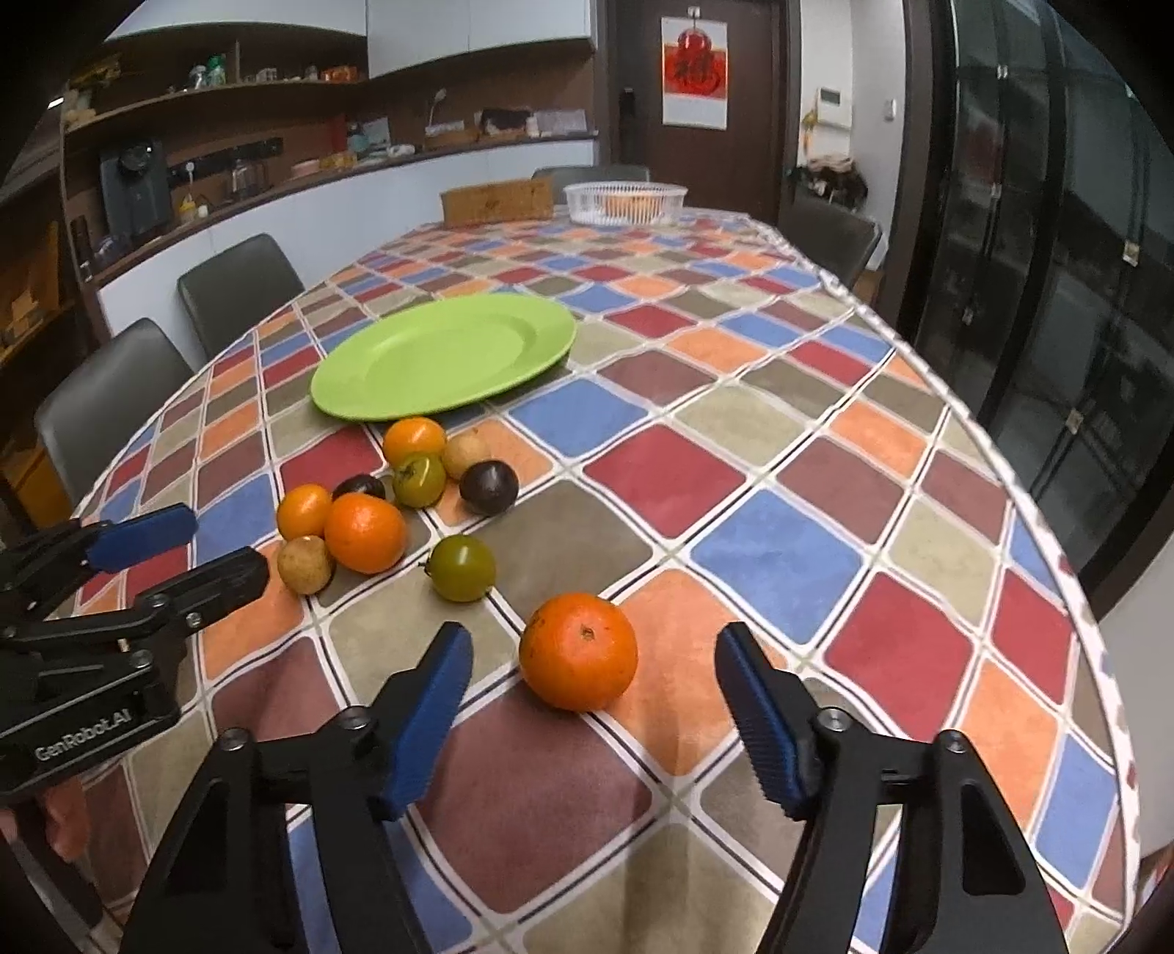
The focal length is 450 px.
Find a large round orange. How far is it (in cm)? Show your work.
Pixel: (577, 654)
Edge pixels: (519, 652), (637, 652)
Size in the image = 637 - 519 = 118 px
Actual size ≈ 3.9 cm
Distance = focal length · actual size / size in the image = 450 · 3.9 / 118 = 14.9 cm
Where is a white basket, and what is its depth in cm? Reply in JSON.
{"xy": [593, 203], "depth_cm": 76.5}
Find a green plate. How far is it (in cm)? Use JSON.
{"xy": [438, 356], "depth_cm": 34.7}
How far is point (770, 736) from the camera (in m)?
0.076
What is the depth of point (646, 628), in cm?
17.6
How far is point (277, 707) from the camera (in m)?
0.144
